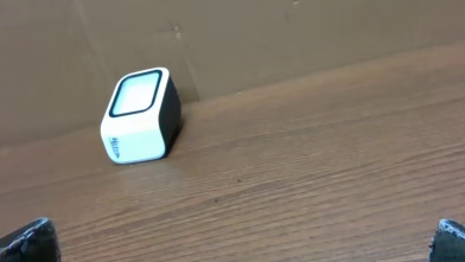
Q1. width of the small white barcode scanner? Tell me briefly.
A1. Close to 11.3 cm.

